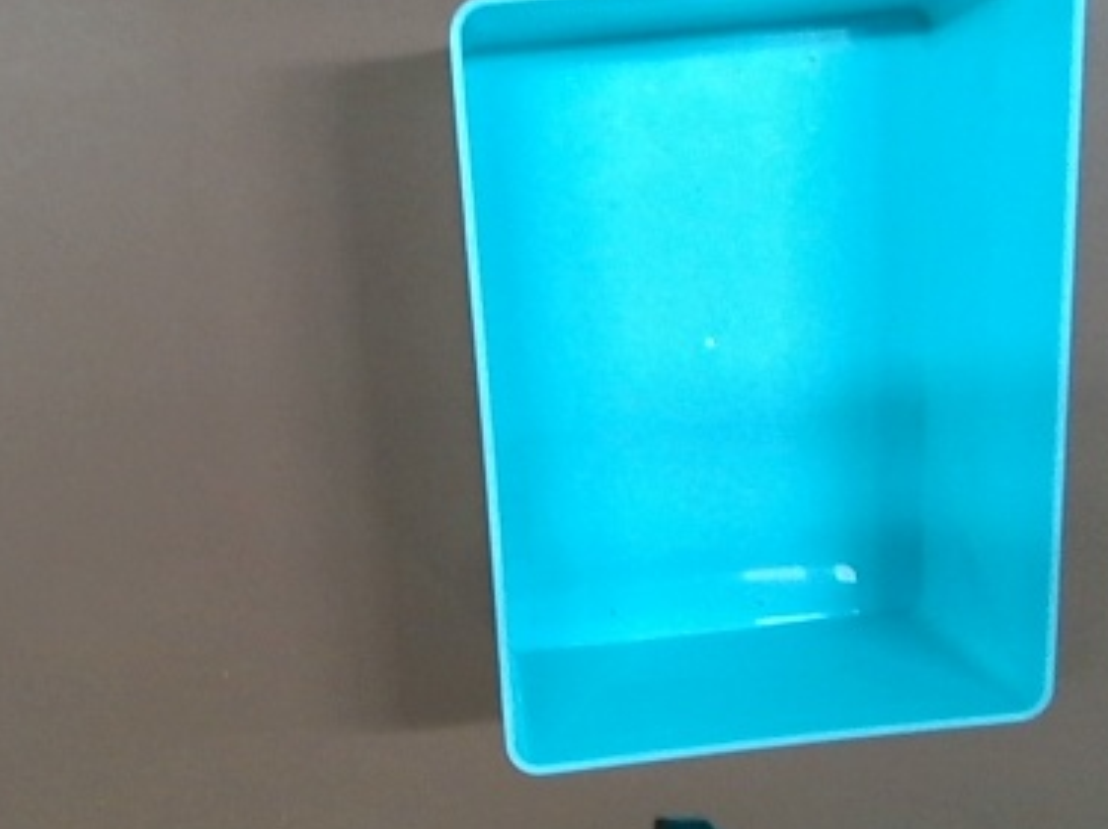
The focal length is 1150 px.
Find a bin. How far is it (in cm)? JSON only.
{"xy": [765, 341], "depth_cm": 55.9}
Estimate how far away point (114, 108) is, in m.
0.52
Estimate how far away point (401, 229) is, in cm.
54.0
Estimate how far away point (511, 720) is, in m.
0.49
